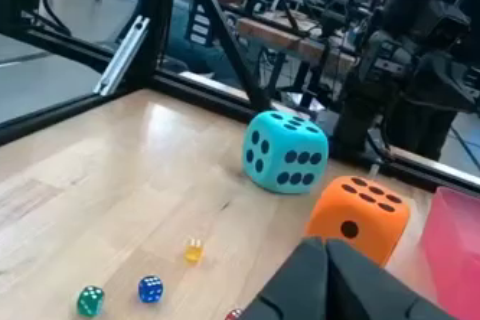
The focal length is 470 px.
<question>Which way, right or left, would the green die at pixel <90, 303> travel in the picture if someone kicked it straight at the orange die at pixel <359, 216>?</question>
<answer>right</answer>
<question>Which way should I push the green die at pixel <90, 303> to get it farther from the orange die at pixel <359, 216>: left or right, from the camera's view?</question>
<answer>left</answer>
